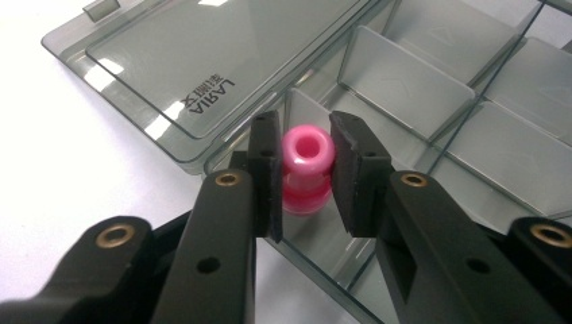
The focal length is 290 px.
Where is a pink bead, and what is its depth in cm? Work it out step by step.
Location: (306, 141)
Edges: (308, 124), (308, 213)
Span in pixels = 213 - 124 = 89 px
Real span ≈ 3.5 cm
Distance = focal length × real span / span in pixels = 290 × 3.5 / 89 = 11.4 cm
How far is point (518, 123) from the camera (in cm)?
11.6
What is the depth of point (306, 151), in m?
0.110
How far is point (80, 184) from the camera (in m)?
0.144
